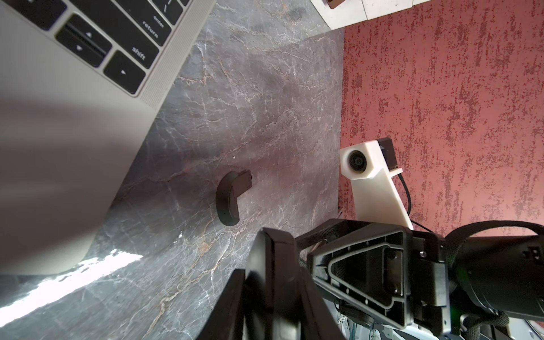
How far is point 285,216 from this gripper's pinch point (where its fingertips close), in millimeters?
221

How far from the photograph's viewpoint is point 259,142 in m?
0.242

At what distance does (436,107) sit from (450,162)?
0.143 metres

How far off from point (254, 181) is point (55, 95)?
0.575 feet

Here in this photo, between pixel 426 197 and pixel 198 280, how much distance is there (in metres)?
0.640

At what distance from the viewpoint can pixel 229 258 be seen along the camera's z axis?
8.18 inches

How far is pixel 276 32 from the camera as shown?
0.256 meters

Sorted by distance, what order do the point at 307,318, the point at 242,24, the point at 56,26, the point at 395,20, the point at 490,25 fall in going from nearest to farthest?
the point at 307,318
the point at 56,26
the point at 242,24
the point at 490,25
the point at 395,20

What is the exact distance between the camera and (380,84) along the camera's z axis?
0.572 meters

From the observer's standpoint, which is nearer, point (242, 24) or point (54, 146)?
point (54, 146)

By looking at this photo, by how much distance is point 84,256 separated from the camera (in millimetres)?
100

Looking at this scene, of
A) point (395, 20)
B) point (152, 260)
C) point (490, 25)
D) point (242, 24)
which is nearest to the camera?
point (152, 260)

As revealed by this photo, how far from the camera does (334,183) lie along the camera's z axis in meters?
0.570

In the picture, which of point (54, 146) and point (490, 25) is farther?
point (490, 25)

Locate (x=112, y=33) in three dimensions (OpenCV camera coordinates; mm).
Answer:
(-86, -70, 104)

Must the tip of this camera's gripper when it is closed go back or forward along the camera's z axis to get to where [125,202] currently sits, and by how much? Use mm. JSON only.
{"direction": "forward", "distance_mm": 28}

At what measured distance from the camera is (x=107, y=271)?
117 millimetres

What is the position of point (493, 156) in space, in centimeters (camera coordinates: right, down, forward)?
(55.0, -2.9, 46.9)

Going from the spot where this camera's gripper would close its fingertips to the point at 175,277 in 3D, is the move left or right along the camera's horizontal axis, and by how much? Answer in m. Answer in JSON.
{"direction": "left", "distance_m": 0.077}

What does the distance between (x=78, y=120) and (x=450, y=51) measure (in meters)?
0.722

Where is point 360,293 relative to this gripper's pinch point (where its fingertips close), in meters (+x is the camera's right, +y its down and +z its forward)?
(0.063, 0.031, 0.037)

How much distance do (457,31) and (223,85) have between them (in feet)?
2.074

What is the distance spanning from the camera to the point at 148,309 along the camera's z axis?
13.9cm

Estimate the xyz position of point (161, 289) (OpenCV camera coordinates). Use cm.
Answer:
(-8.3, 8.7, 14.6)

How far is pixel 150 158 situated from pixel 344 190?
0.643 meters

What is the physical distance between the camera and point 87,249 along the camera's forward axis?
0.102 meters

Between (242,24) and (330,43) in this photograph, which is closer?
(242,24)
